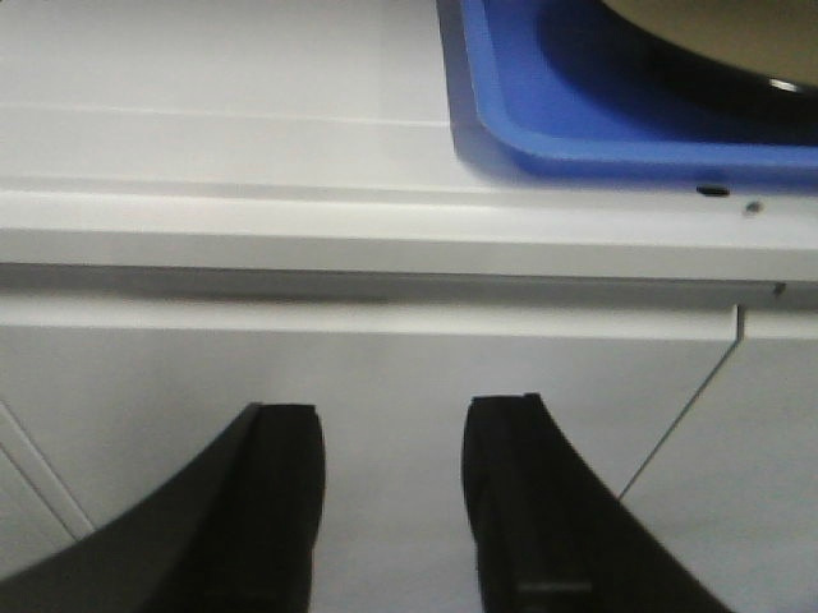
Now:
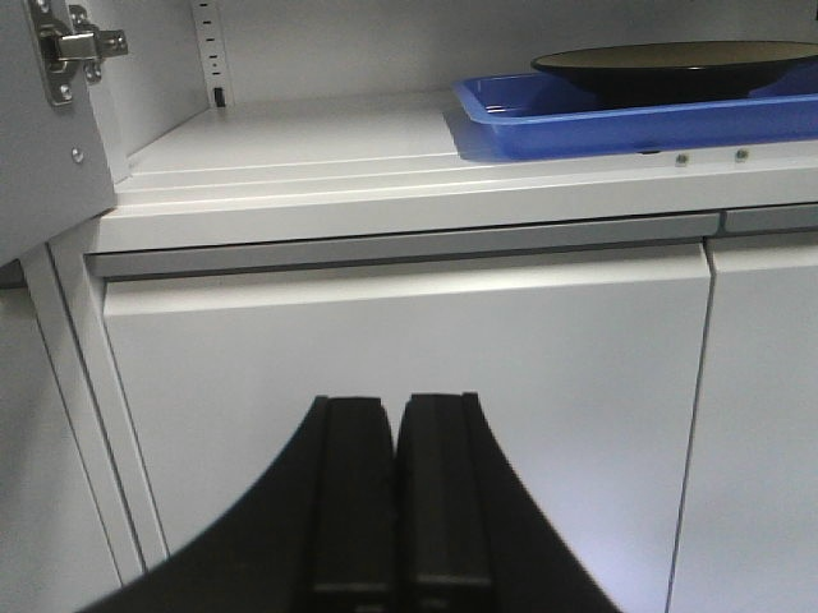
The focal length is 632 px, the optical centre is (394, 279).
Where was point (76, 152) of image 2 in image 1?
out of view
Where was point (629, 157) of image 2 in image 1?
[680, 194]
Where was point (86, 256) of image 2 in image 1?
out of view
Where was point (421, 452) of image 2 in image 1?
on the gripper
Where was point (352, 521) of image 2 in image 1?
on the gripper
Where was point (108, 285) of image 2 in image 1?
out of view
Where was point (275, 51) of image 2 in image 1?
out of view
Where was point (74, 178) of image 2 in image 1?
out of view
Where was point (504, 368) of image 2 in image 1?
[465, 401]
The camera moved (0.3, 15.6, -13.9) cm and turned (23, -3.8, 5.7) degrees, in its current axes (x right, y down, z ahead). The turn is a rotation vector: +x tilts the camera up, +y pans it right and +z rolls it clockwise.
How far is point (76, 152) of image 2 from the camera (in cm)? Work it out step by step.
Same point in image 1: out of view, so can't triangulate
Estimated depth ≈ 38.9 cm
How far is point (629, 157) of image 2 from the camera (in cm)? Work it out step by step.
Same point in image 1: (680, 194)
Lens distortion: small
With the camera's turn undone = (680, 194) rotated by (-23, 3.8, -5.7) degrees = (741, 421)
Disparity in y = 421 − 157 = 264 px
Pixels from centre = 421 − 279 = 142 px
Depth = (focal length × move down − pixels from centre × move ahead) ÷ disparity = (632 × 15.6 − 142 × (-13.9)) ÷ 264 = (9859.2 − (-1973.8)) ÷ 264 = 11833 ÷ 264 = 44.8 cm
